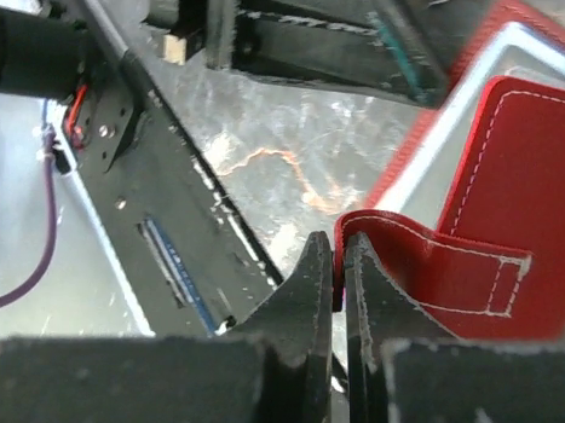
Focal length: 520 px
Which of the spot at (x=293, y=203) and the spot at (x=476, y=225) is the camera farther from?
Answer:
The spot at (x=293, y=203).
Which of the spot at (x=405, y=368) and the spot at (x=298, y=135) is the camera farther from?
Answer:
The spot at (x=298, y=135).
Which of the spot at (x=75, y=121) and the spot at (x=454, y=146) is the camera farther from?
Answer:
The spot at (x=75, y=121).
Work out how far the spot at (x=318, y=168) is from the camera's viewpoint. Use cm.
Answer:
25.4 cm.
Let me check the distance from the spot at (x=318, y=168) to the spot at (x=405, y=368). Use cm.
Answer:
22.3 cm.
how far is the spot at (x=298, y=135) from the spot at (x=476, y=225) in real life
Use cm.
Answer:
14.3 cm.
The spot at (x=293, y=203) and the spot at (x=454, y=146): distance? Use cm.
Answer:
10.0 cm.
